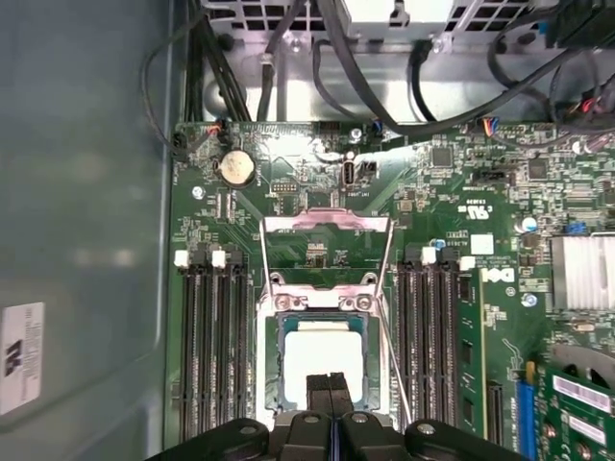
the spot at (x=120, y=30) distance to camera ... 17.1 cm
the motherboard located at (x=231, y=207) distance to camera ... 22.7 cm
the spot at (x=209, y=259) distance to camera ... 21.3 cm
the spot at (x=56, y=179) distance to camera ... 12.7 cm
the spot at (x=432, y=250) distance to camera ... 20.6 cm
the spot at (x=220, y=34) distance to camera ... 24.6 cm
